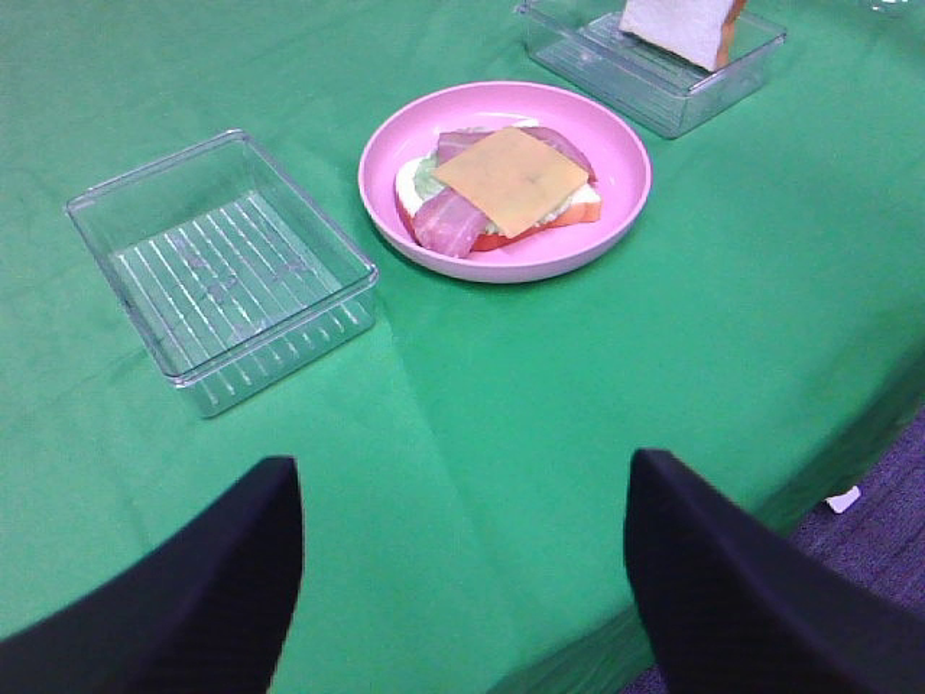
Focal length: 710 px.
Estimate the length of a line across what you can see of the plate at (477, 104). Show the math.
Actual size ≈ 20.8 cm
Edge pixels: (359, 182), (651, 182)
Size in pixels = 651 - 359 = 292 px
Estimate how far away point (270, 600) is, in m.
0.10
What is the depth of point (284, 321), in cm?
40.5
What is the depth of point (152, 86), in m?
0.66
